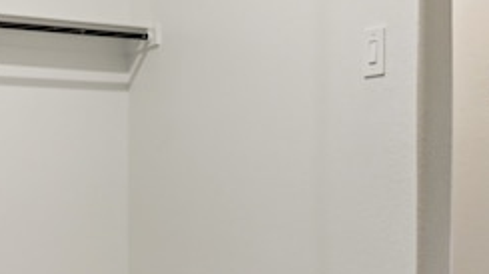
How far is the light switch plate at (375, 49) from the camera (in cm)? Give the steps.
Opposite edges: (374, 27), (374, 78)
Physical size ≈ 12.4 cm
Size in pixels = 78 - 27 = 51 px
Focal length ≈ 670 px
Distance from the camera = focal length · physical size / size in pixels = 670 · 12.4 / 51 = 162.9 cm
